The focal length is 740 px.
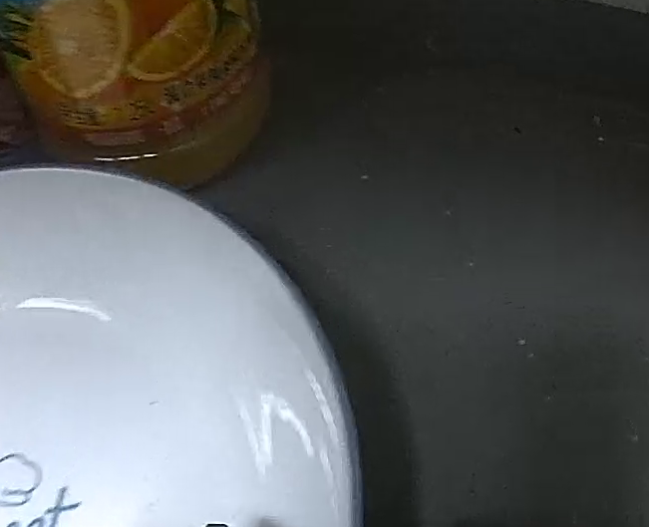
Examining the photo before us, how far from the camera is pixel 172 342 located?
0.191m

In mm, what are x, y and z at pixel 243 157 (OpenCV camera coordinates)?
(-26, -35, 238)

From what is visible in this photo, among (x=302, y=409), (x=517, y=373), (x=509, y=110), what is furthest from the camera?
(x=509, y=110)

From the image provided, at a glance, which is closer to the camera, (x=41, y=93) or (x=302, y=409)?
(x=302, y=409)

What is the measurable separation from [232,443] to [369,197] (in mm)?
88

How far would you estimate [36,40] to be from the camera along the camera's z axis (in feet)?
0.582

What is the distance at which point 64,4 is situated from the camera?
0.167 m

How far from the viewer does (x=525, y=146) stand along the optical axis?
0.227 meters

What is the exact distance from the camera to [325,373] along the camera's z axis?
15.2 centimetres

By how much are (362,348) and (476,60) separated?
11.0 centimetres

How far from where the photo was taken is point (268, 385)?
17.0 cm

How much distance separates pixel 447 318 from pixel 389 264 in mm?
24

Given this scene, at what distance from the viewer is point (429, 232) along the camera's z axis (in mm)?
215

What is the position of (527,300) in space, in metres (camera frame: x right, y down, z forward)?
(0.057, 0.009, 0.201)

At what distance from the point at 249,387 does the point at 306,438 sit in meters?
0.027

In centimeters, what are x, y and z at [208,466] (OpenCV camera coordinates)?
(-2.9, 5.0, 17.5)

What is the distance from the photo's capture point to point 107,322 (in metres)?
0.199

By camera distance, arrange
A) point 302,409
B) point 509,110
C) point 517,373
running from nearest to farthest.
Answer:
point 302,409, point 517,373, point 509,110

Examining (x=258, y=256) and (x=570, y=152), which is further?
(x=570, y=152)

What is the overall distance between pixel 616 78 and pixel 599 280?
0.075 meters

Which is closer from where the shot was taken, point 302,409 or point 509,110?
point 302,409

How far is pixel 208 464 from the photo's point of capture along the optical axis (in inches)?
6.91
